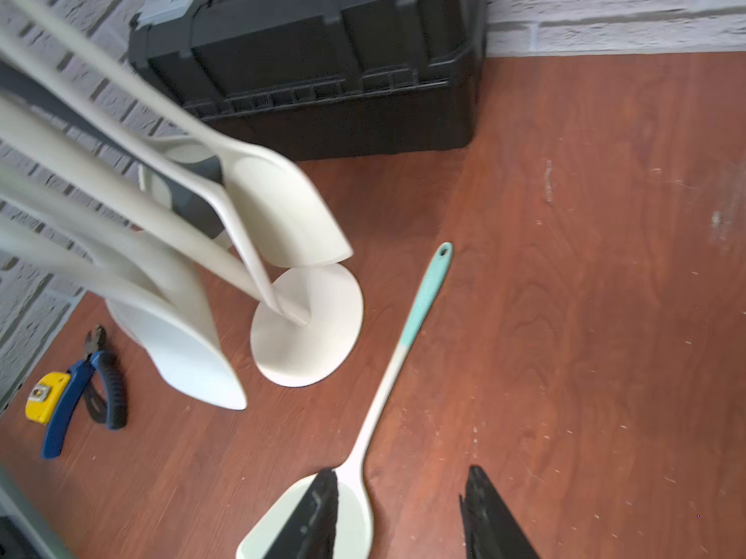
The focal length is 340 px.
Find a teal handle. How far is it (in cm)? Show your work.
Pixel: (437, 270)
Opposite edges: (404, 345), (448, 242)
Span in pixels = √((448 − 404)² + (345 − 242)²) = 112 px
True span ≈ 11.1 cm
Distance from the camera = focal length × true span / span in pixels = 340 × 11.1 / 112 = 33.7 cm
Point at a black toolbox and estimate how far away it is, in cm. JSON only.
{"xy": [313, 78], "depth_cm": 35.4}
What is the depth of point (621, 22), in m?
0.385
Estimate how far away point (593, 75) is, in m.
0.392
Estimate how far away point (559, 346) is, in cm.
28.9
